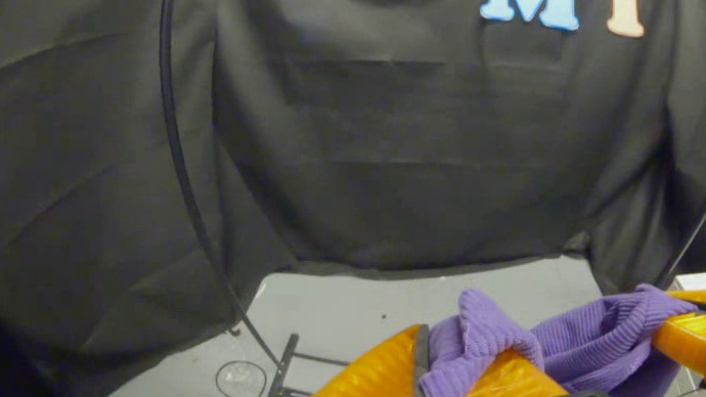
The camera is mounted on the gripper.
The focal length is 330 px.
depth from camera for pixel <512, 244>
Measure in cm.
Around 109.1 centimetres.
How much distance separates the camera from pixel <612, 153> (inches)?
It's 31.7 inches away.
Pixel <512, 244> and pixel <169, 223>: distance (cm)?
110.2 centimetres
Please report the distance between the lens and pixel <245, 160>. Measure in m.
About 1.011 metres.
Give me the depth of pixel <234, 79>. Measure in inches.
It's roughly 34.8 inches from the lens.
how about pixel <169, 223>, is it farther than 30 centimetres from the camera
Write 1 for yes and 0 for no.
1
